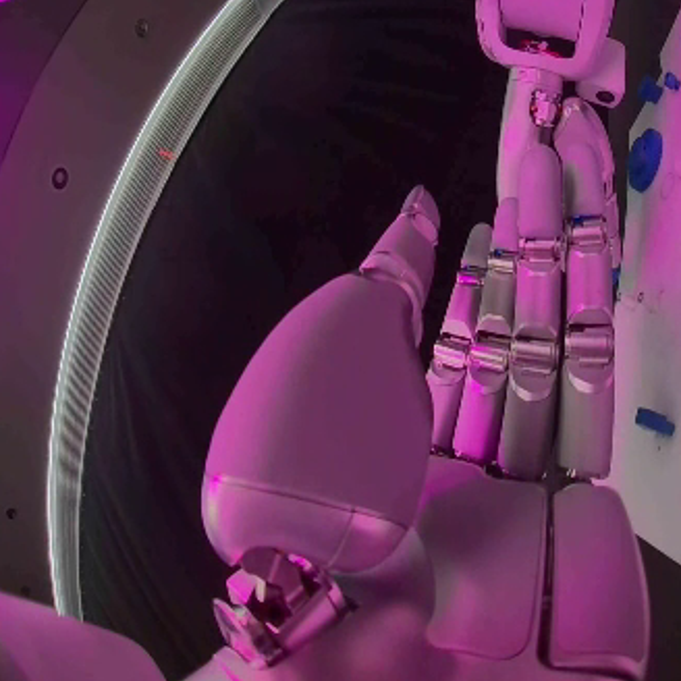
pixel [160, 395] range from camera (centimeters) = 95.5
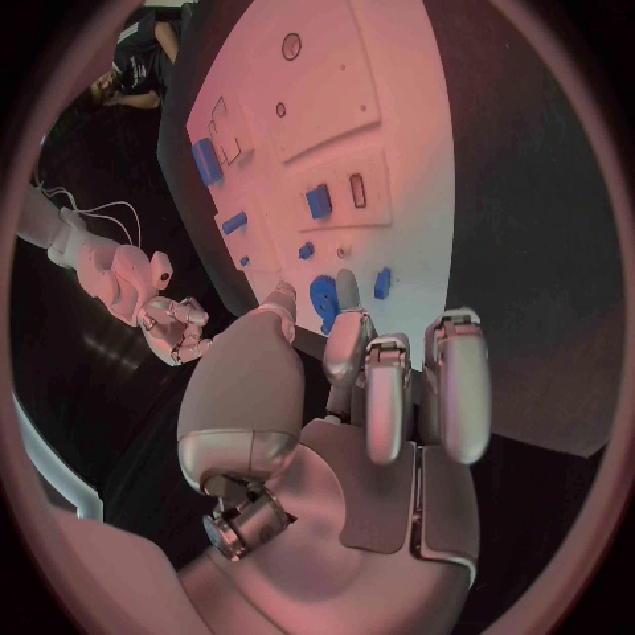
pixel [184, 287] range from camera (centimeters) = 88.4
